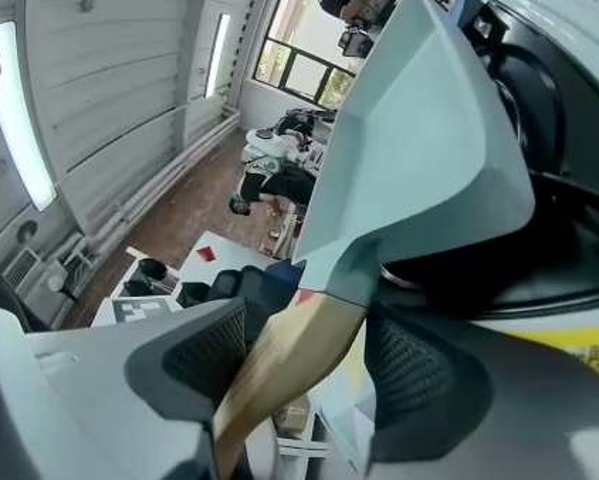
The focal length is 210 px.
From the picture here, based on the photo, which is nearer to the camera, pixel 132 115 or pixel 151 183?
pixel 132 115

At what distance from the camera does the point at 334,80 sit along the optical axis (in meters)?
3.412

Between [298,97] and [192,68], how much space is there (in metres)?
2.259

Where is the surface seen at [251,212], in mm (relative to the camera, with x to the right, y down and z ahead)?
(-729, -412, 3240)

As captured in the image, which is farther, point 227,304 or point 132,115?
point 132,115

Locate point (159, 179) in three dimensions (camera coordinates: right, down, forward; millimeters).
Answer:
(-1834, -722, 2468)

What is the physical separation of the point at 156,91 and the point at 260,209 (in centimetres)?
217.8

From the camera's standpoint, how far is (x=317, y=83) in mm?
3501

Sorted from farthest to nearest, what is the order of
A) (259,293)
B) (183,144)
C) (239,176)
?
1. (239,176)
2. (183,144)
3. (259,293)

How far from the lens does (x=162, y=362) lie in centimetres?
6.2

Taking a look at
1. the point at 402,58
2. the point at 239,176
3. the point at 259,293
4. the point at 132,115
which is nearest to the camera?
the point at 402,58

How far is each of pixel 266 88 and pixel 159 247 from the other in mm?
3411

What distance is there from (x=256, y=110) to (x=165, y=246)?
3.186 meters

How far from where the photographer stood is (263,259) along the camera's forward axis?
7.163 feet

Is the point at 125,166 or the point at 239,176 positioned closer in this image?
the point at 125,166

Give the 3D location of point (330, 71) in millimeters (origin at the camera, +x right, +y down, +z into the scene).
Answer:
(565, -3162, 3283)

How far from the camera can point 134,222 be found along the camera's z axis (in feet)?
7.285

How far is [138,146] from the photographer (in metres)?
2.206

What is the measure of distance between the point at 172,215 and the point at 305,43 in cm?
369.1

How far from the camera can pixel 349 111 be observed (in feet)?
0.681

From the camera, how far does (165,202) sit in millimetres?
2754

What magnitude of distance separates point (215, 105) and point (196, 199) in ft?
6.470

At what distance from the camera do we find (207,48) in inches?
88.12
